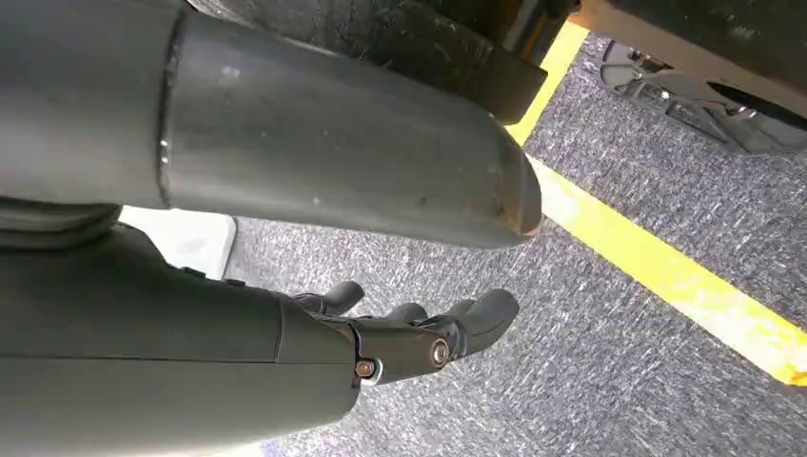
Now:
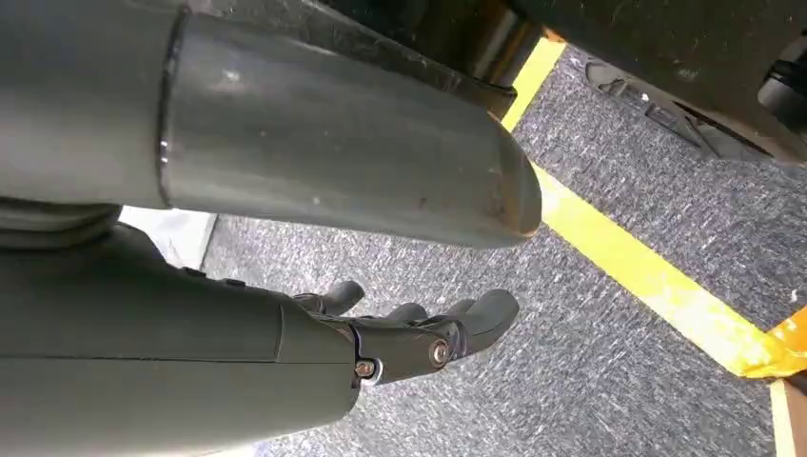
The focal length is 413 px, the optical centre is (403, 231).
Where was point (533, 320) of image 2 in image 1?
[559, 331]
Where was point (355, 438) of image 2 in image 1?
out of view
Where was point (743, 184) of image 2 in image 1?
[777, 179]
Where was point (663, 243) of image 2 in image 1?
[693, 245]
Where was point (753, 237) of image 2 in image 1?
[791, 234]
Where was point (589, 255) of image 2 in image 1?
[615, 261]
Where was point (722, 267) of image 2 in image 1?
[760, 267]
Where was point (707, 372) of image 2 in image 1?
[751, 381]
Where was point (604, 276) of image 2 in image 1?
[632, 282]
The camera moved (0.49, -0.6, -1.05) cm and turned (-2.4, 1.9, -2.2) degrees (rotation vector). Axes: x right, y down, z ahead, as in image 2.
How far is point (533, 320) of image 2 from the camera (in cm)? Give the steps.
In image 1: (559, 331)
Lens distortion: small
Corrected for the turn = (559, 331) rotated by (2.4, -1.9, 2.2) degrees = (539, 317)
Disparity in x = 539 − 533 = 6 px, too small to triangulate
Estimated depth ≈ 64.0 cm
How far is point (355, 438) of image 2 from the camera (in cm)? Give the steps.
In image 1: out of view, so can't triangulate
Estimated depth ≈ 94.0 cm
